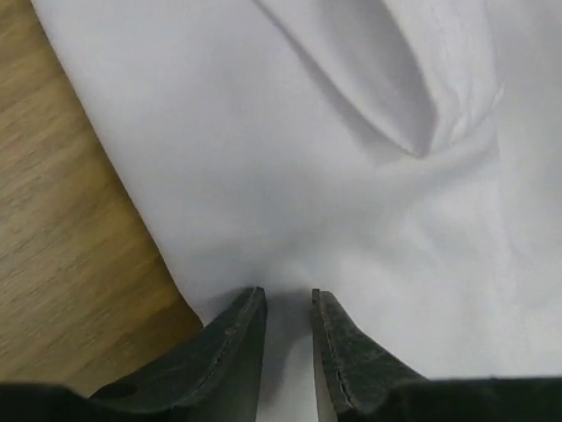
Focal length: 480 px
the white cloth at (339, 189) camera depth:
0.147 m
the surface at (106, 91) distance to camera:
0.129 m
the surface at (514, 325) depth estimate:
0.177 m
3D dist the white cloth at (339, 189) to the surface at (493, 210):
0.061 m
